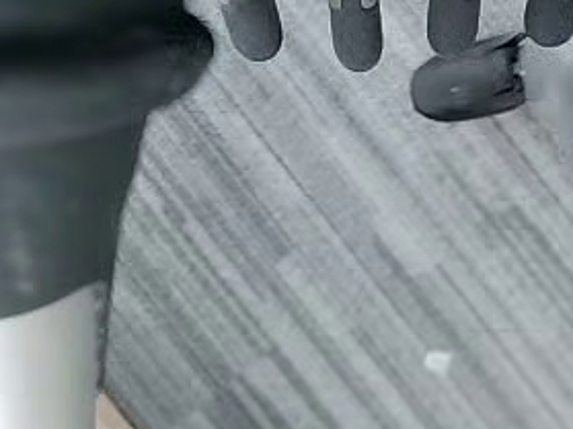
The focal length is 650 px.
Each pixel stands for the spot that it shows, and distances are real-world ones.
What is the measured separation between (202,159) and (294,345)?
21.3 cm

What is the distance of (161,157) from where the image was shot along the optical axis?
674 mm

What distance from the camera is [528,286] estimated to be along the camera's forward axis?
1.935ft

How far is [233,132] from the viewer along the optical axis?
64.9 centimetres

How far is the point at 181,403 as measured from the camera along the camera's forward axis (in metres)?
0.710

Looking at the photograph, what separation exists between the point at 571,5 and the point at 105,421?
668 millimetres

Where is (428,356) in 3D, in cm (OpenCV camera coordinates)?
(13.8, 13.8, 62.7)

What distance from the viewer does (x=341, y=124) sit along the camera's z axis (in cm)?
61.7

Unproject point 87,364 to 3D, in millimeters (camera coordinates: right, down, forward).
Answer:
(-23, 17, 77)

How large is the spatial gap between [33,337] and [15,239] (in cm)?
1.3

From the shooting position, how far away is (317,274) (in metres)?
0.646

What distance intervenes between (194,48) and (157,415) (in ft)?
2.319

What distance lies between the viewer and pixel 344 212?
0.629 metres

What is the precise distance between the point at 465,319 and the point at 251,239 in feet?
0.737

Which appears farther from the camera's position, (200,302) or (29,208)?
(200,302)

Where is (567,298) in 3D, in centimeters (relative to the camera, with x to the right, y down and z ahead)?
(25.8, 7.7, 58.2)

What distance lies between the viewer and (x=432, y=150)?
0.597 meters

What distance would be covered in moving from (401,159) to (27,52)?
572 millimetres

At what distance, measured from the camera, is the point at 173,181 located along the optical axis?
0.675 metres

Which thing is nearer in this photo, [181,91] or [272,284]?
[181,91]
